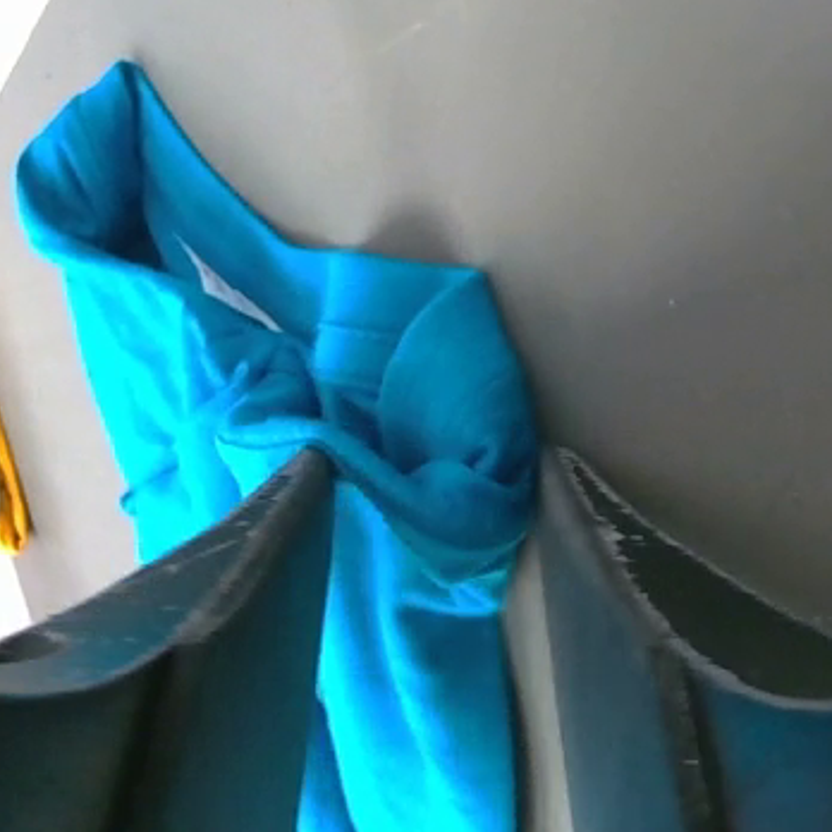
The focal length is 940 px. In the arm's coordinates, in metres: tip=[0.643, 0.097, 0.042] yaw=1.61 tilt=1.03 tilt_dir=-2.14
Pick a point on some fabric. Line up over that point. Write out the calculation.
Fabric: at (237, 347)
Where the gripper would land: (435, 464)
Gap right in the image ≈ -0.061 m
Gap up in the image ≈ 0.002 m
Image right, in the arm's axes = (cos(yaw), sin(yaw)) = (cos(1.61), sin(1.61)) = (-0.039, 0.999)
Image up, in the arm's axes = (-sin(yaw), cos(yaw)) = (-0.999, -0.039)
Move = gap right * image right + gap up * image up = -0.061 * (-0.039, 0.999) + 0.002 * (-0.999, -0.039) = (0.000, -0.061) m
Target = tip + move = (0.643, 0.097) + (0.000, -0.061) = (0.643, 0.036) m
Length of the move = sqrt(0.000^2 + (-0.061)^2) = 0.061 m
Already lined up (within 0.02 m)? 0.061 >= 0.02, so no
